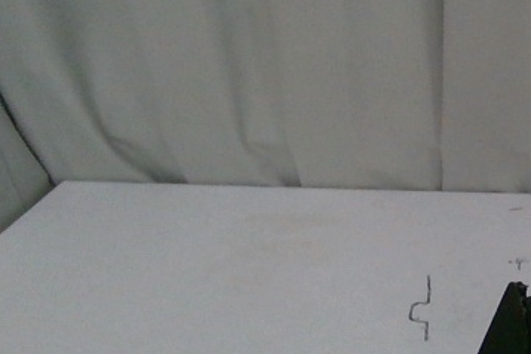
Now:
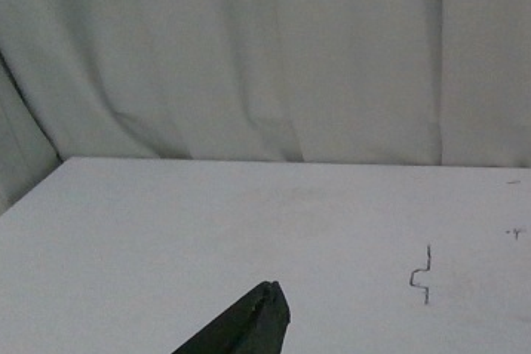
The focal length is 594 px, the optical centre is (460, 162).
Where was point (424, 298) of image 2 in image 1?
[424, 333]
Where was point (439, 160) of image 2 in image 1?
[440, 186]
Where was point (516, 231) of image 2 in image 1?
[519, 261]
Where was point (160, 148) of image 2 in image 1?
[155, 173]
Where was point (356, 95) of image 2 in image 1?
[355, 120]
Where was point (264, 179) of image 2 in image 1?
[260, 205]
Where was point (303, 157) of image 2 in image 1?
[300, 182]
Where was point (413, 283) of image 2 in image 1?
[412, 317]
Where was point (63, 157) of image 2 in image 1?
[55, 181]
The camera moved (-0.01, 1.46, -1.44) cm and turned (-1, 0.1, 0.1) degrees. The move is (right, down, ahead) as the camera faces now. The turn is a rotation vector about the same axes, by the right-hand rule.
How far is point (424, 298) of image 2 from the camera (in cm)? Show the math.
Same point in image 1: (424, 333)
Lens distortion: small
With the camera's turn undone = (424, 333) rotated by (1, -0.1, -0.1) degrees = (423, 322)
Disparity in y = 322 - 298 = 24 px
Pixels from centre = 322 - 162 = 160 px
Depth = (focal length * move down - pixels from centre * move ahead) / disparity = (594 * 1.46 - 160 * (-1.44)) / 24 = (867.24 - (-230.4)) / 24 = 1097.64 / 24 = 45.7 cm
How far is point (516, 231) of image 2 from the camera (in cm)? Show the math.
Same point in image 1: (519, 261)
Lens distortion: small
With the camera's turn undone = (519, 261) rotated by (1, -0.1, -0.1) degrees = (518, 250)
Disparity in y = 250 - 231 = 19 px
Pixels from centre = 250 - 162 = 88 px
Depth = (focal length * move down - pixels from centre * move ahead) / disparity = (594 * 1.46 - 88 * (-1.44)) / 19 = (867.24 - (-126.72)) / 19 = 993.96 / 19 = 52.3 cm
